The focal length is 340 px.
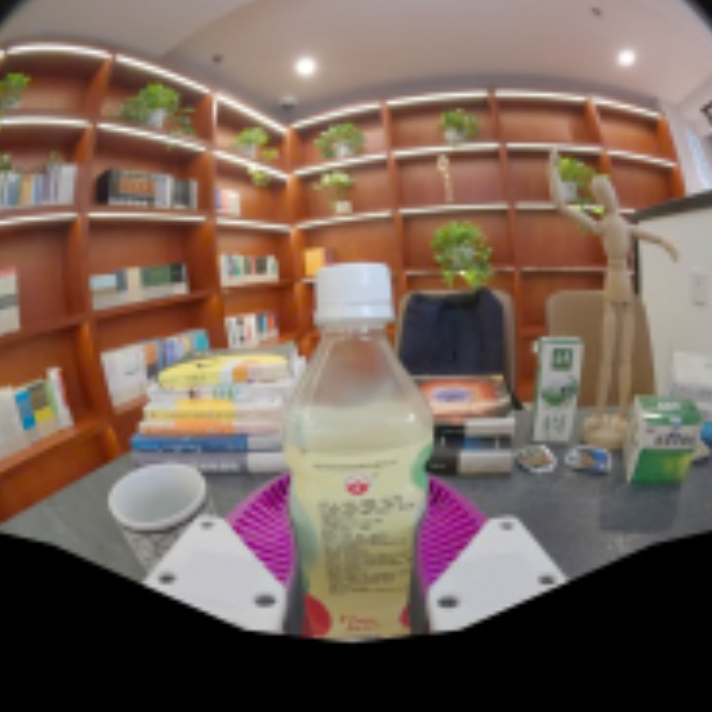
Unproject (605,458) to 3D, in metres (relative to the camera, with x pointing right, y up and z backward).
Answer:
(0.291, -0.126, -0.299)

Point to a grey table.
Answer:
[75, 524]

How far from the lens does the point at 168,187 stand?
139.8cm

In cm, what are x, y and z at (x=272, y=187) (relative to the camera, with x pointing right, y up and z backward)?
(-69.3, 138.5, -249.6)

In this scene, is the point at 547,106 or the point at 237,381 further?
the point at 547,106

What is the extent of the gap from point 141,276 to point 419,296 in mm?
1312

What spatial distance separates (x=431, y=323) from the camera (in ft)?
3.274

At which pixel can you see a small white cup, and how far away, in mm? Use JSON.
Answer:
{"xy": [156, 501], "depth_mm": 210}

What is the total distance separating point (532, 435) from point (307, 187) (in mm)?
2641

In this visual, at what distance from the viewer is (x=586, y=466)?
0.300 m

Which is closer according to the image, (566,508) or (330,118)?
(566,508)

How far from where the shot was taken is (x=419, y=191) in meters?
2.198

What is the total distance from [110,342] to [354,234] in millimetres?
1886

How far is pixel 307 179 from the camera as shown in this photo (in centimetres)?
247.2

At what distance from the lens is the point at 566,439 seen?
35.5 cm

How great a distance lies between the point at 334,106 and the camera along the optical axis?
2063mm

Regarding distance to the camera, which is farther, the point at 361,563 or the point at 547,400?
the point at 547,400

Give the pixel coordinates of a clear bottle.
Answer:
(354, 427)

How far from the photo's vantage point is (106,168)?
1.136 metres

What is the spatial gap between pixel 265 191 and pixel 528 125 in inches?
83.80
